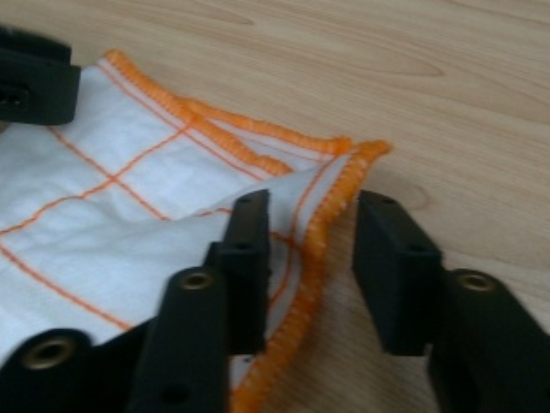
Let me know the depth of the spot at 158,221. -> 124mm
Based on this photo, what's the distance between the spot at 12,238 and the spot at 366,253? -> 114mm
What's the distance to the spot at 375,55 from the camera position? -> 171mm
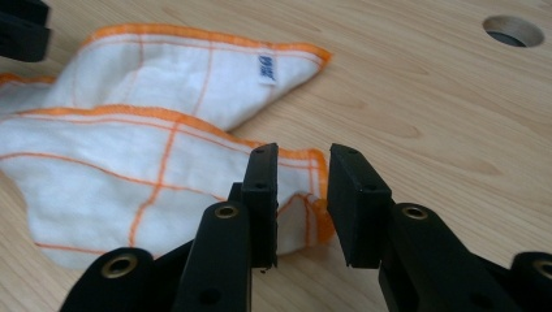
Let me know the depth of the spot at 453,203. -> 162mm
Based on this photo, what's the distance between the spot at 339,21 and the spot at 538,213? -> 209mm
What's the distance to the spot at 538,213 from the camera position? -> 158mm
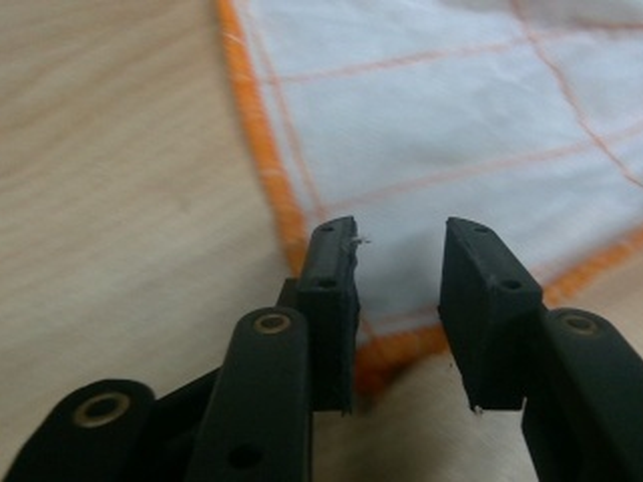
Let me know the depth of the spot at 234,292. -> 117mm
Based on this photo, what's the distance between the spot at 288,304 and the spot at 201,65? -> 97mm
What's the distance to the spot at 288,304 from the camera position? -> 82mm
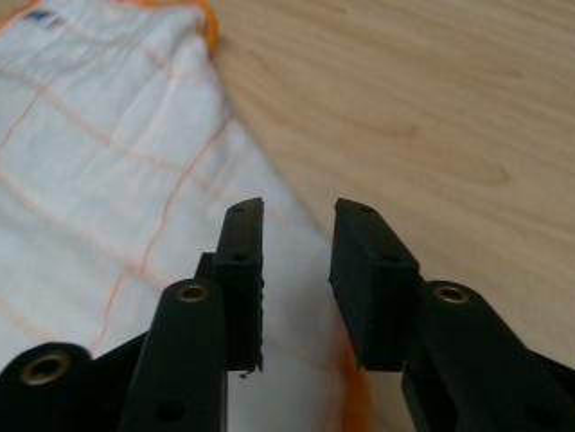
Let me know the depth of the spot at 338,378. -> 128mm
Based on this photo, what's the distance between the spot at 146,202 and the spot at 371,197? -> 94mm
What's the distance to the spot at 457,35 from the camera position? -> 217mm
